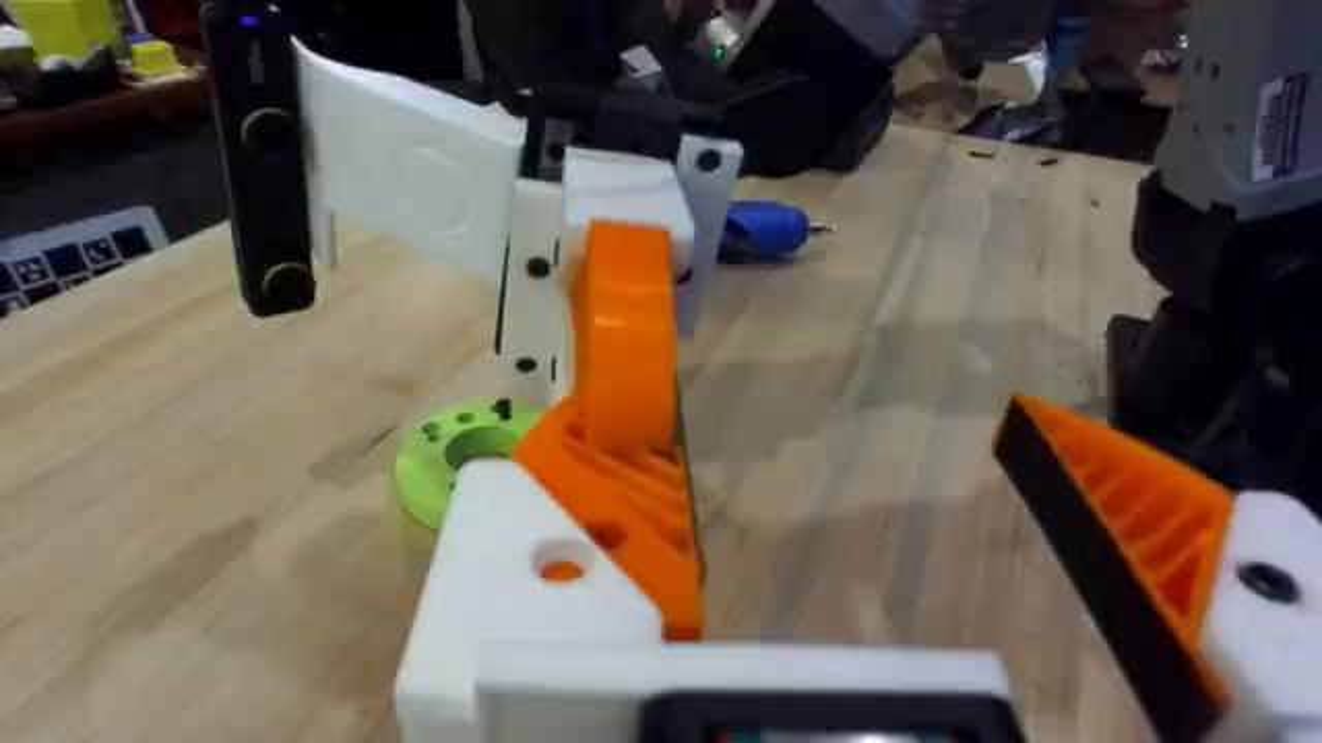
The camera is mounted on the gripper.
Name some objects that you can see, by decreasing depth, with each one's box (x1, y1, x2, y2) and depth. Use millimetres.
blue screwdriver: [719, 200, 835, 264], 589 mm
green plastic ring: [395, 400, 539, 530], 388 mm

